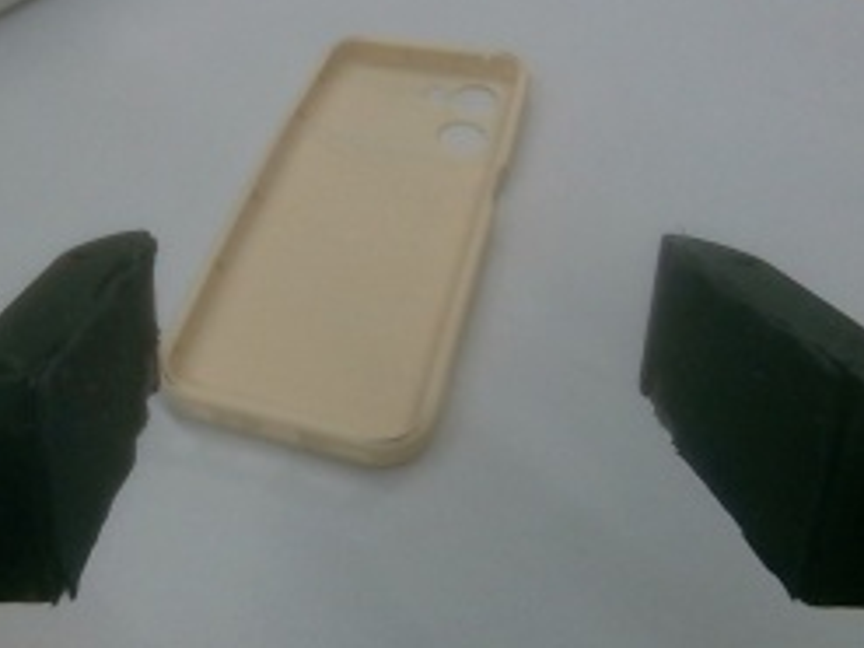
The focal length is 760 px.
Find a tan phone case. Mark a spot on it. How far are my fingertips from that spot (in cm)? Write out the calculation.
Where the fingertips would meet: at (395, 271), depth ≈ 11.2 cm
Tan phone case: at (358, 246), depth ≈ 25.0 cm
Forward = object depth − fingertip depth = 25.0 − 11.2 = 13.8 cm
Right of the fingertips ≈ -0.1 cm
Down from the fingertips ≈ 0.0 cm
Straight-line distance = √(forward² + right² + down²) = √(13.8² + (-0.1)² + 0.0²) = 13.8 cm
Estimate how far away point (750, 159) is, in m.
0.257
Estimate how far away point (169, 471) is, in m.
0.207
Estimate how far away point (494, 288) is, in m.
0.234
